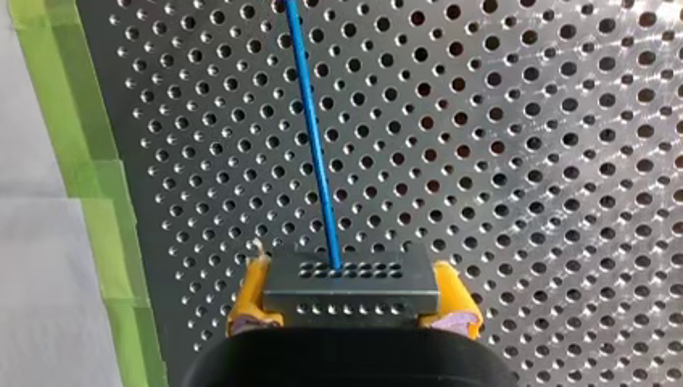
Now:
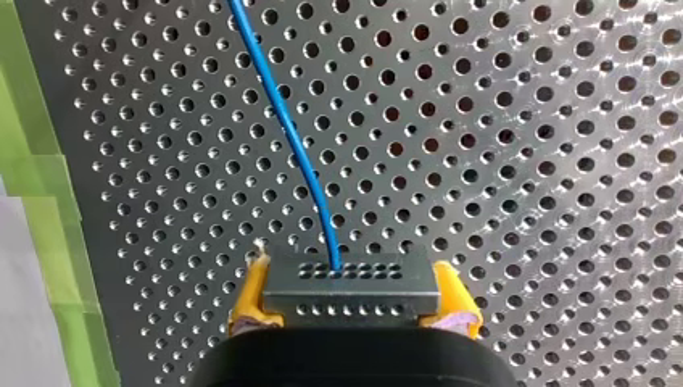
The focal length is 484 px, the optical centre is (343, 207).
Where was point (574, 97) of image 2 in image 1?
[596, 108]
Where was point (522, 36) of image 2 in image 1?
[549, 52]
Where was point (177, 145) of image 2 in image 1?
[227, 152]
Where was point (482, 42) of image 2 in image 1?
[511, 58]
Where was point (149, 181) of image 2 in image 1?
[200, 184]
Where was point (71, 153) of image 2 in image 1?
[128, 159]
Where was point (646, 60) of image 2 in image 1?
[664, 73]
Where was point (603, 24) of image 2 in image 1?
[624, 41]
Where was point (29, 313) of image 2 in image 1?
[83, 307]
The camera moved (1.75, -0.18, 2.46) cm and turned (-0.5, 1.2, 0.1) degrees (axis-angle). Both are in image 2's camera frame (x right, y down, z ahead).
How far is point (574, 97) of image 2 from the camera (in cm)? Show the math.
Same point in image 1: (596, 108)
Lens distortion: small
With the camera's turn undone = (596, 108) rotated by (0.5, -1.2, -0.1) degrees = (584, 104)
Parallax in x = 584 - 574 = 10 px
Pixels from centre = 584 - 343 = 241 px
Depth = (focal length · move right - pixels from centre · move ahead) / parallax = (484 · 1.75 - 241 · 2.46) / 10 = (847 - 592.86) / 10 = 254.14 / 10 = 25.4 cm
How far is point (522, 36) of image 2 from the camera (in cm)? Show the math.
Same point in image 1: (549, 52)
Lens distortion: small
With the camera's turn undone = (549, 52) rotated by (0.5, -1.2, -0.1) degrees = (537, 48)
Parallax in x = 537 - 522 = 15 px
Pixels from centre = 537 - 343 = 194 px
Depth = (focal length · move right - pixels from centre · move ahead) / parallax = (484 · 1.75 - 194 · 2.46) / 15 = (847 - 477.24) / 15 = 369.76 / 15 = 24.7 cm
